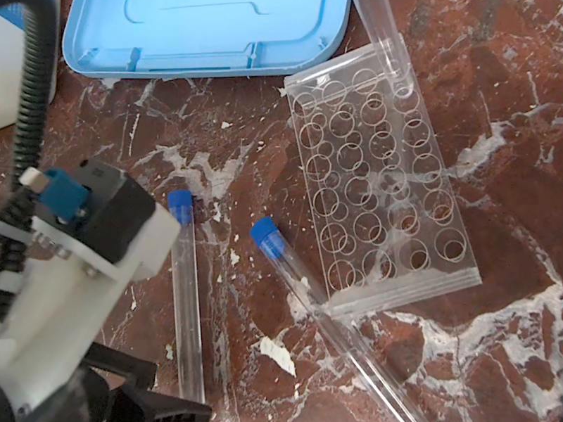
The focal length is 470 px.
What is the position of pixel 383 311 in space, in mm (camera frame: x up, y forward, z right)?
(-51, 273, 58)

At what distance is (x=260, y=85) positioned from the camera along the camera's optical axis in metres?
0.33

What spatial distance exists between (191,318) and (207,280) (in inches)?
0.92

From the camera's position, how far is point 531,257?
0.806ft

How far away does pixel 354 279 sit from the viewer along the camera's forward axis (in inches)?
11.07

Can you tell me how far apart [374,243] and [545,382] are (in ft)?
0.34

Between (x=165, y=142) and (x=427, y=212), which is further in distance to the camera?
(x=165, y=142)

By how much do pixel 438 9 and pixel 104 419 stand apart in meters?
0.27

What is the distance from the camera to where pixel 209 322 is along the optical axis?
31.5 centimetres

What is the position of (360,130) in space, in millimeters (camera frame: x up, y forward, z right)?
(48, 292, 51)

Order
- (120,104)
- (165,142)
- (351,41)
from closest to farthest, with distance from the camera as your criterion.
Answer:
(351,41) → (165,142) → (120,104)

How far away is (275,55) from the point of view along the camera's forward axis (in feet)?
1.07

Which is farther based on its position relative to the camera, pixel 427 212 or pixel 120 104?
pixel 120 104

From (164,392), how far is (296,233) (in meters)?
0.12

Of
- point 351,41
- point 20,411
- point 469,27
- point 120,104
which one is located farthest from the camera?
point 120,104

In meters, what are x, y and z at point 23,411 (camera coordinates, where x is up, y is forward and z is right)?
(-0.063, 0.184, -0.087)

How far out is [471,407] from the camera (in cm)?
24.8

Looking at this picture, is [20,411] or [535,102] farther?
[535,102]

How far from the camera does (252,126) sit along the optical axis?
328 mm

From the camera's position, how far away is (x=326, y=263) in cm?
29.0

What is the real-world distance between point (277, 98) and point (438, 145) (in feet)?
0.38

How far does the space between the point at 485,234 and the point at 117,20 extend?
1.065 feet

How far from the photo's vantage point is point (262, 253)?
309mm
